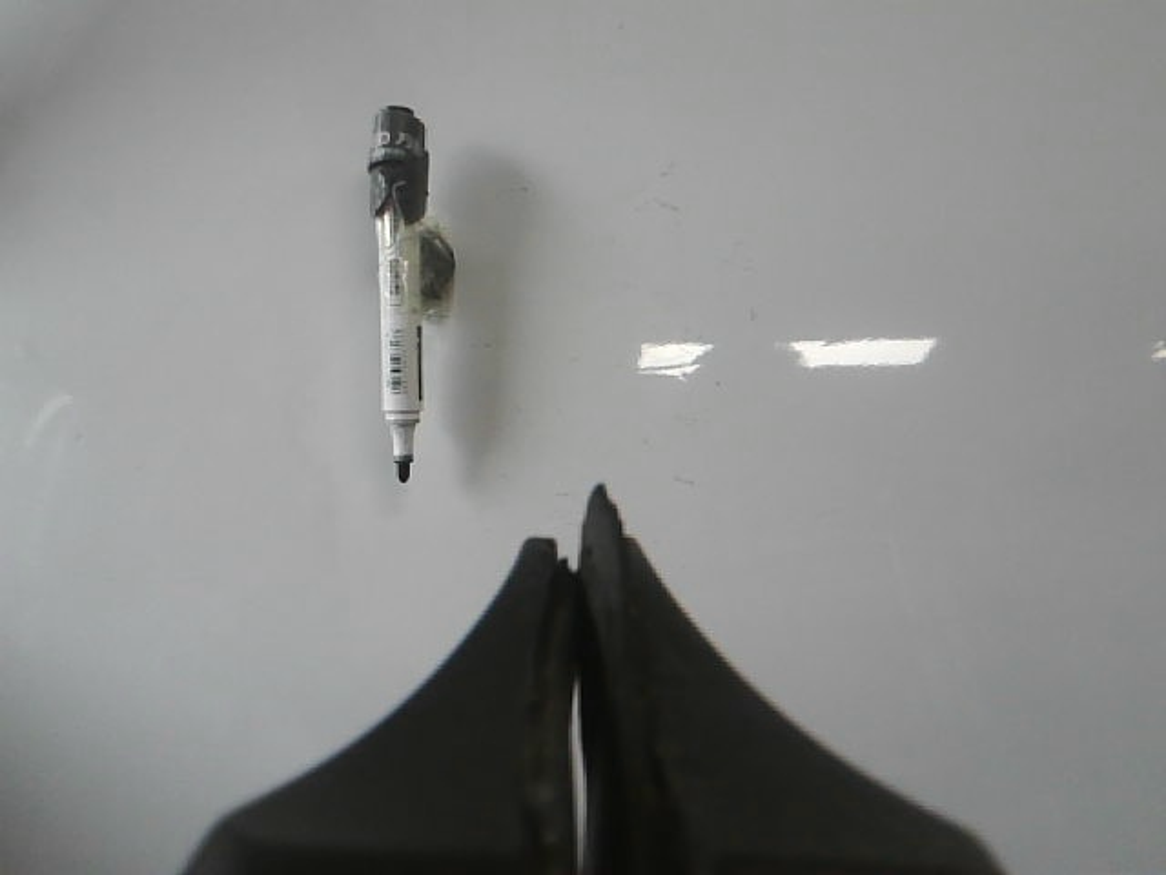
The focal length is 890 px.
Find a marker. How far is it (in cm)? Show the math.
Pixel: (398, 159)
Endpoints: (398, 106), (398, 476)
Apparent size = 476 - 106 = 370 px
Actual size ≈ 13.1 cm
Distance = focal length × actual size / apparent size = 890 × 13.1 / 370 = 31.5 cm
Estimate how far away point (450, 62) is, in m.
0.345
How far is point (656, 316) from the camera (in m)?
0.342
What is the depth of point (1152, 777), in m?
0.335
